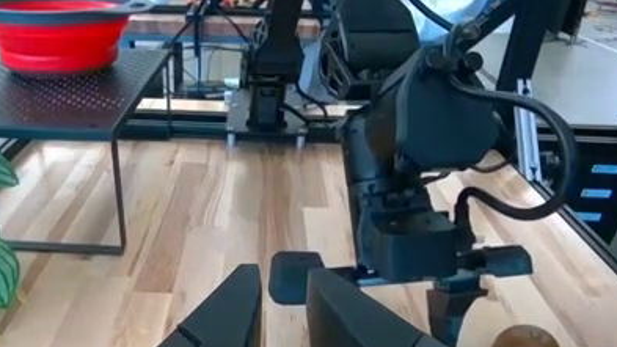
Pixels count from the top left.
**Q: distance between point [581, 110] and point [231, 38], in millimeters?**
2619 mm

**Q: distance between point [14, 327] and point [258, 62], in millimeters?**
481 mm

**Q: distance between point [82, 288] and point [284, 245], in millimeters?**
214 mm

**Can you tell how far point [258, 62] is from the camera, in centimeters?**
73.8 cm

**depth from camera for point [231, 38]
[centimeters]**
181.4 cm

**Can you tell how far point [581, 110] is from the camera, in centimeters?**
351.0 cm

